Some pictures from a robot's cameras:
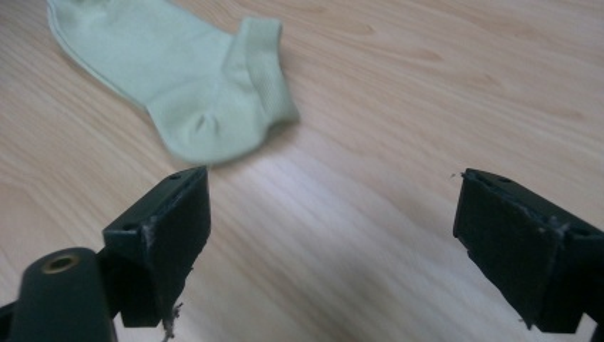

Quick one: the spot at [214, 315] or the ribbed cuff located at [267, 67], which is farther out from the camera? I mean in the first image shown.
the ribbed cuff located at [267, 67]
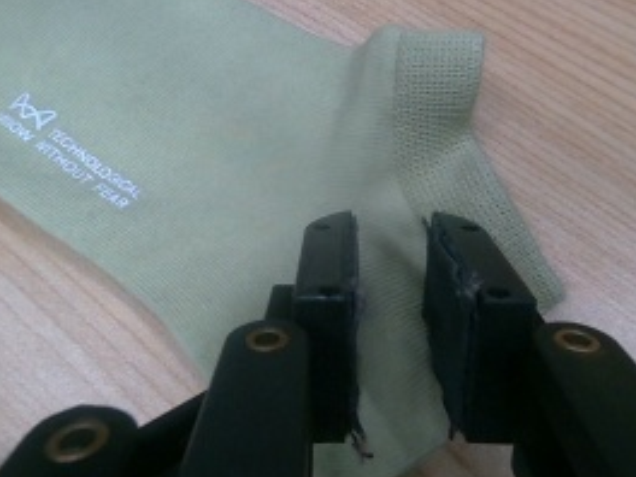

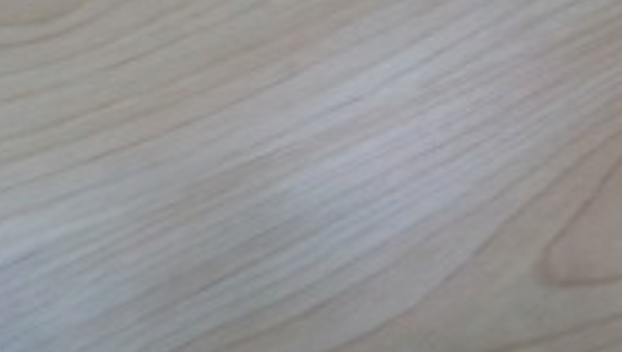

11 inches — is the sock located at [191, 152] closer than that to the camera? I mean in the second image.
yep
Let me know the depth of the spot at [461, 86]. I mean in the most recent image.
6.1 inches
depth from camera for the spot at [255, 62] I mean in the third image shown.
5.9 inches
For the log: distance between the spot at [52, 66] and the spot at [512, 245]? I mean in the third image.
3.7 inches
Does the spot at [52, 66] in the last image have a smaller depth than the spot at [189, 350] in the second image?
nope
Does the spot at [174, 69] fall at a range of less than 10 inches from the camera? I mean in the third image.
yep
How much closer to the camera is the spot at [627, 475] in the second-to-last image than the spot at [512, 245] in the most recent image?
3.5 inches
